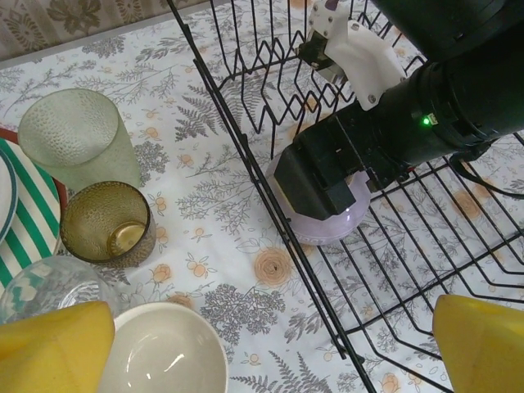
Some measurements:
### Would it be wrong to say the amber cup at pixel (106, 225) is in the right half of the picture?
a: yes
b: no
a

### To crop away whatever lies beyond the cream cup at pixel (167, 351), on the side opposite the pale-green cup at pixel (74, 136), which edge of the image would you trim, left or right?
a: right
b: left
a

### If a robot misplaced the pale-green cup at pixel (74, 136) onto the cream cup at pixel (167, 351)'s location, which direction in the image fixes it, right or left?
a: right
b: left
b

### Suppose the wrist-camera picture is spun 180 degrees. Of the pale-green cup at pixel (74, 136) or the amber cup at pixel (106, 225), which ends up closer to the image's bottom?
a: the pale-green cup
b: the amber cup
a

### On which side should I place a label so it stays clear of the amber cup at pixel (106, 225), left or right?
a: left
b: right
b

